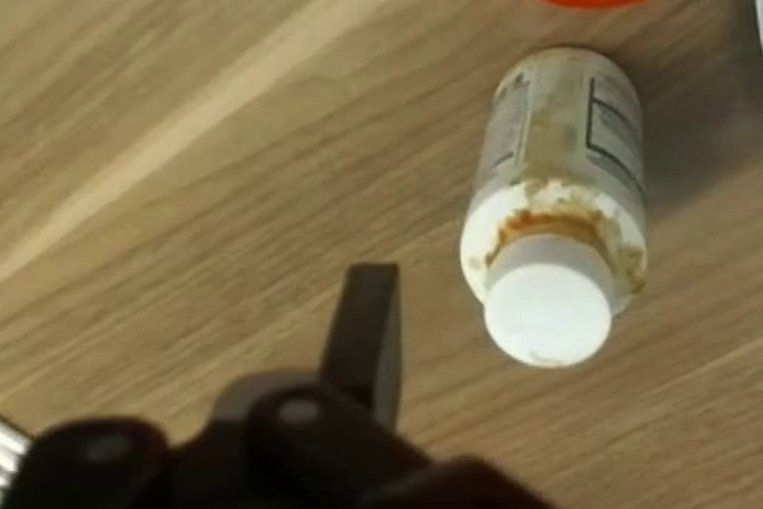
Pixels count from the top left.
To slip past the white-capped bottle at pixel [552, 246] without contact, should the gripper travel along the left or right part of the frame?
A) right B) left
B
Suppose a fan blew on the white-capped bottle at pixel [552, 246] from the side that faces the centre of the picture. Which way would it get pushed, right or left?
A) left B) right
B
